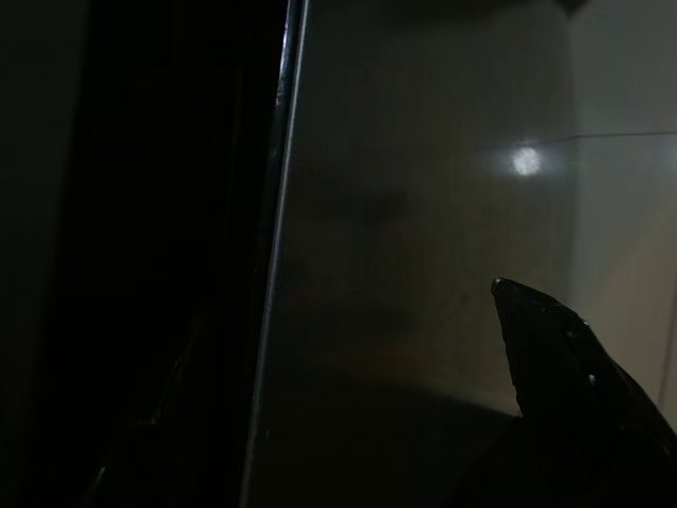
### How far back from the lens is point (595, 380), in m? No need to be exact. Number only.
0.07

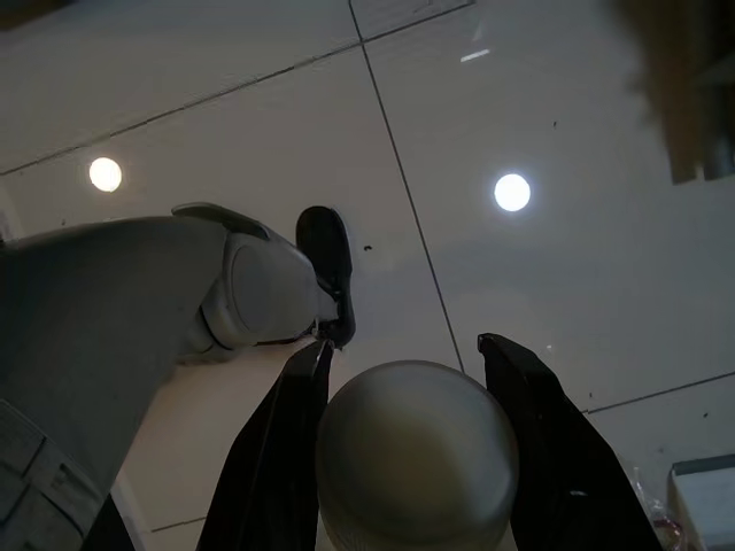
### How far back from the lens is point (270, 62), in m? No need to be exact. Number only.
0.59

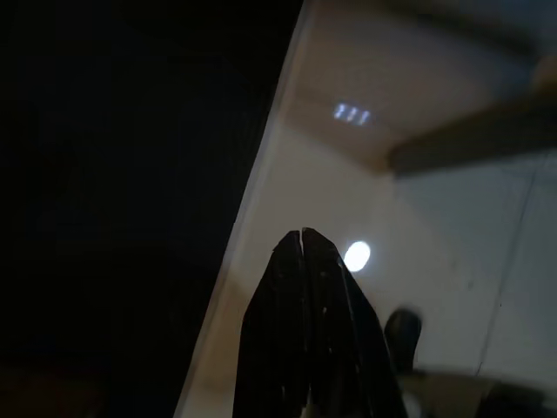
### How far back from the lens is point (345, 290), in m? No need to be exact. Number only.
0.08

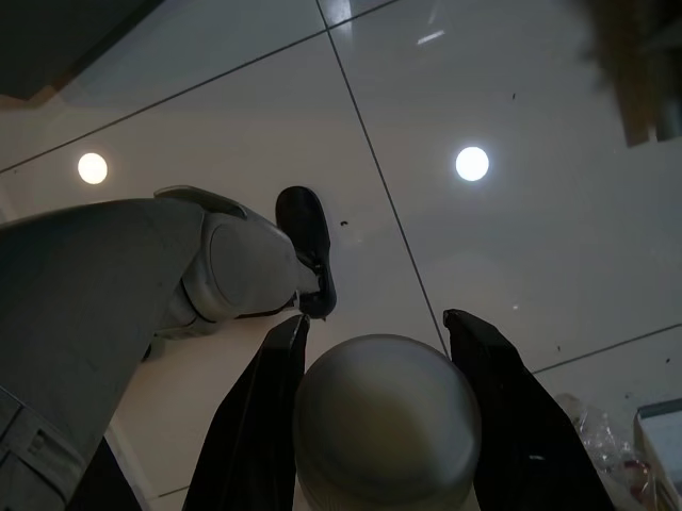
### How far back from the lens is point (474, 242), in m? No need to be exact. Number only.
0.60

